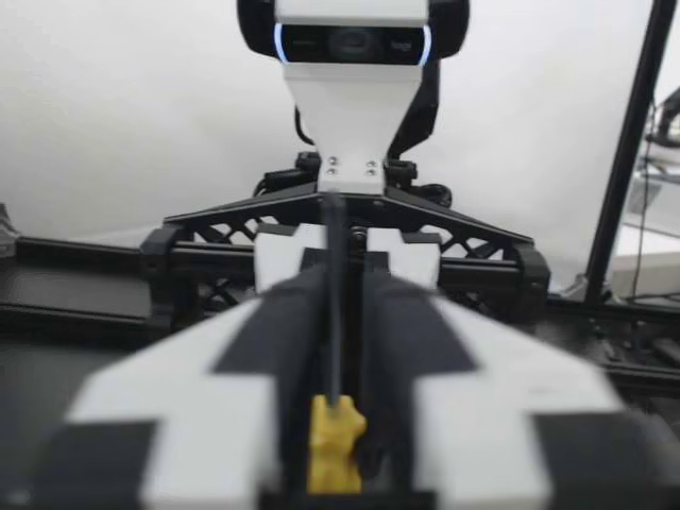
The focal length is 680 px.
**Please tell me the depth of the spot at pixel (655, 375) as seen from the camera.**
Approximately 67.9 cm

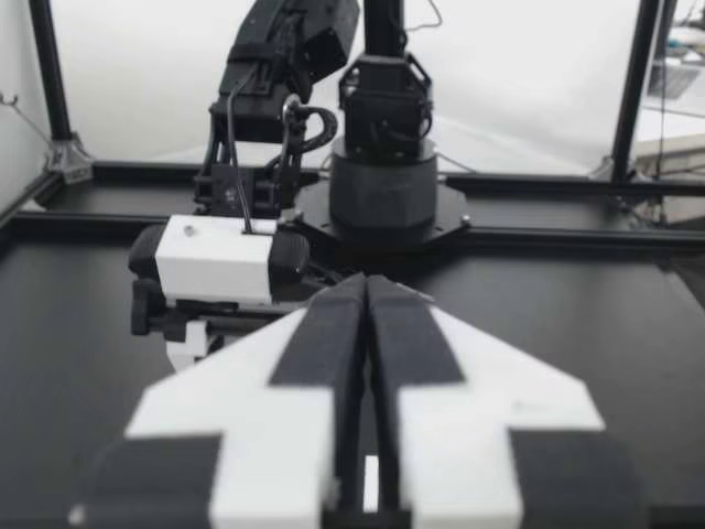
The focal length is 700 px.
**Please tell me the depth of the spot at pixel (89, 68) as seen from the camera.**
Approximately 93.1 cm

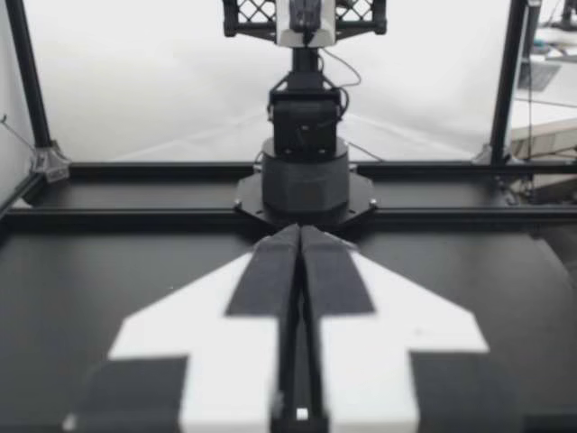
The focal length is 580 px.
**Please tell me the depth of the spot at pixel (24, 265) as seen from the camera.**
Approximately 71.1 cm

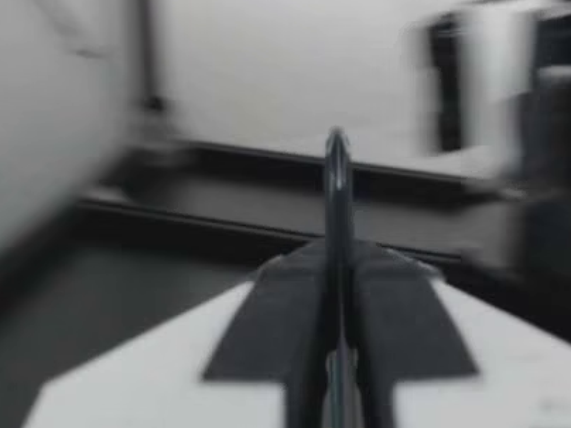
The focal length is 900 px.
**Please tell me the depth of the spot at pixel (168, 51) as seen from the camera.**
Approximately 92.5 cm

